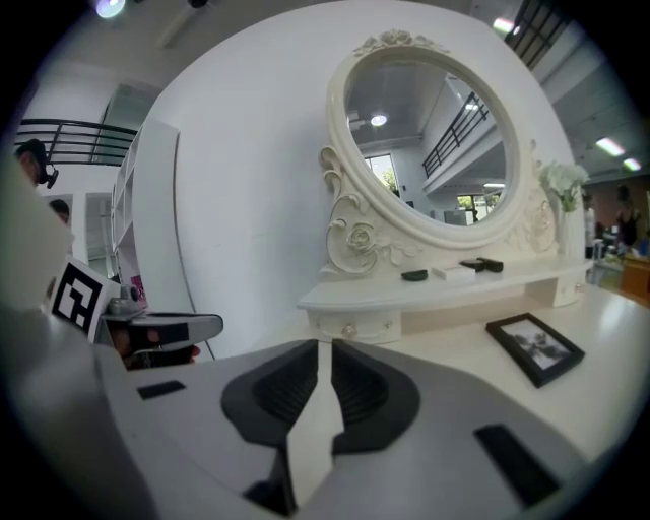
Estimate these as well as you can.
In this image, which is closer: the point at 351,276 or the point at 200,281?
point at 351,276
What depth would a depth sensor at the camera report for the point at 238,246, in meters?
0.506
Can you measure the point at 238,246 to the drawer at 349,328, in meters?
0.473
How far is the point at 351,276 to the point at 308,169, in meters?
0.323
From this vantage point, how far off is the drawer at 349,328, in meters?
0.249
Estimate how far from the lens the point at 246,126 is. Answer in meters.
0.424
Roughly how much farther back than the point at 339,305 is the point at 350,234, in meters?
0.098
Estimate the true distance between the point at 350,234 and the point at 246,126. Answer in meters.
0.574
